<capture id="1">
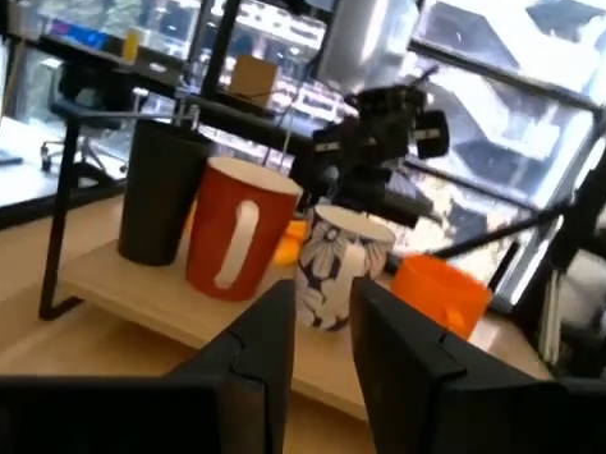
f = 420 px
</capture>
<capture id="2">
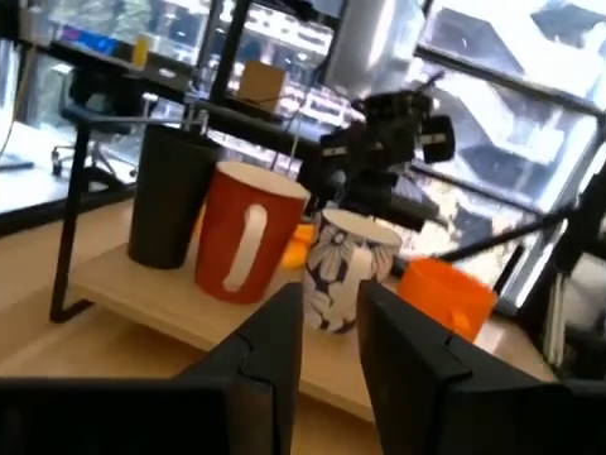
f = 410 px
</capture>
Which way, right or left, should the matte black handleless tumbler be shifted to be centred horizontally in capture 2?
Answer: right
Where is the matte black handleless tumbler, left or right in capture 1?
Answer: left
